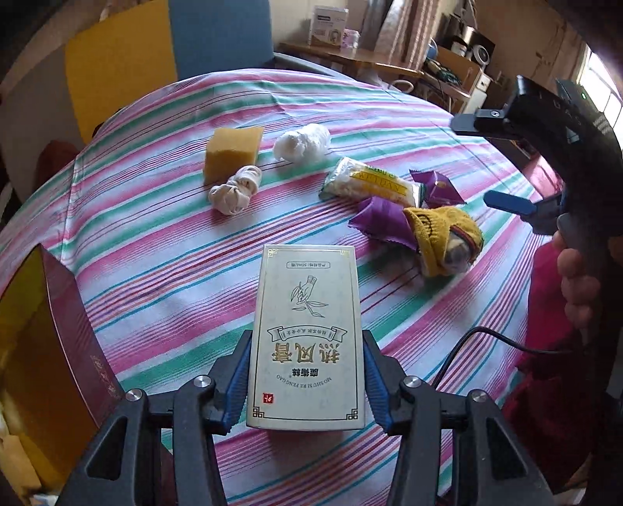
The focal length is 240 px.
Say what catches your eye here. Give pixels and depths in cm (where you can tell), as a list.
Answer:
- white carton box (307, 334): 9.8 cm
- Weidan snack pack (371, 186): 21.6 cm
- white knotted cloth (235, 191): 18.8 cm
- black cable (480, 329)
- striped tablecloth (163, 249): 17.9 cm
- yellow sponge (233, 154): 20.6 cm

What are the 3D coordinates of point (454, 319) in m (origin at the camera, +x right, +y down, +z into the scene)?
(0.128, 0.041, 0.175)

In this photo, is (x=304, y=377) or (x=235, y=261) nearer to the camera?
(x=304, y=377)

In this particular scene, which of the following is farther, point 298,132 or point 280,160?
point 280,160

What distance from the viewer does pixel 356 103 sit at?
37.8cm

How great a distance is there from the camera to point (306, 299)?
0.346 ft

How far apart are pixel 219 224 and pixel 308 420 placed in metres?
0.172

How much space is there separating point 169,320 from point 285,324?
0.339 ft

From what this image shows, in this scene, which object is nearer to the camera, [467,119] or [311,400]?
[311,400]

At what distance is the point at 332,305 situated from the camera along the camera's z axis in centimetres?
10.5

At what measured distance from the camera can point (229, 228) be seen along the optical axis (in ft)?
0.649

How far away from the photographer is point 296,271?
112 mm

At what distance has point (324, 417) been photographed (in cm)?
8.3

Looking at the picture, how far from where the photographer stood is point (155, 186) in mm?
215

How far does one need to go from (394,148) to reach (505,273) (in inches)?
9.23

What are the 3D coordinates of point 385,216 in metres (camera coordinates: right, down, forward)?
(0.063, -0.044, 0.179)

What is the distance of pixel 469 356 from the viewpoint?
15.9cm

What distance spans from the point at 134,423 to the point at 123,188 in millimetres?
272
